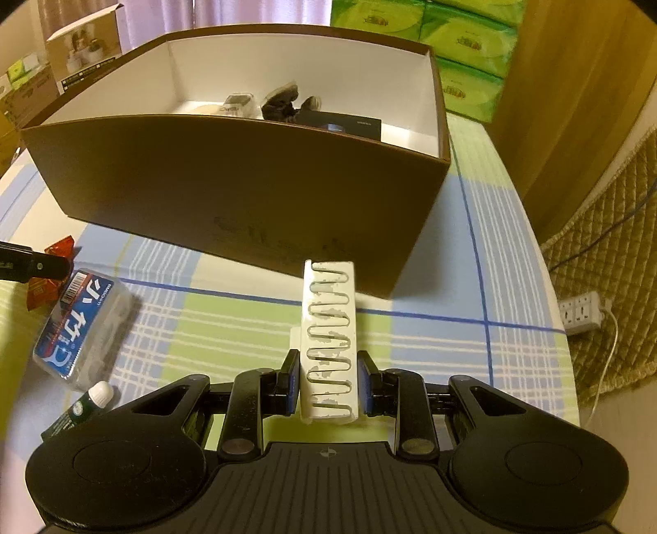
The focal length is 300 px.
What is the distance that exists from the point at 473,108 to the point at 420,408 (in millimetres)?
454

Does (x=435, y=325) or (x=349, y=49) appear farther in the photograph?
(x=349, y=49)

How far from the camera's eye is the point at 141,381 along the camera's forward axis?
0.170 m

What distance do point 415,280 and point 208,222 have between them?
0.502 ft

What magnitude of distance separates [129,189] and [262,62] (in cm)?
24.2

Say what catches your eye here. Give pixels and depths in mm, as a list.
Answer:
- white cap (101,394): 149 mm

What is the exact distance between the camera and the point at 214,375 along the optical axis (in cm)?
17.9

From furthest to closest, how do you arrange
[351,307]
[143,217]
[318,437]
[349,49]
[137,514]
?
[349,49] > [143,217] > [318,437] > [351,307] > [137,514]

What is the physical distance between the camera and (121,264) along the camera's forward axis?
0.705 feet

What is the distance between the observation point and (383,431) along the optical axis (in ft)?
0.545

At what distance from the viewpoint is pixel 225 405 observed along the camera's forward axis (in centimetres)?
8.5

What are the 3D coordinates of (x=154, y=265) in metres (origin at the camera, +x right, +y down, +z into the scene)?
(-0.138, -0.015, 0.217)

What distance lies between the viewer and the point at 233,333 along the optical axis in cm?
19.5

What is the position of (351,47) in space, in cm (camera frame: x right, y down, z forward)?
(2.6, -25.8, 26.1)

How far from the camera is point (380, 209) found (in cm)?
14.5

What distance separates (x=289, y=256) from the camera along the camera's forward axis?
200mm

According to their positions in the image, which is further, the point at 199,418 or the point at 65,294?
the point at 65,294

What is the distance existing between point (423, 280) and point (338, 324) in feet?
0.375
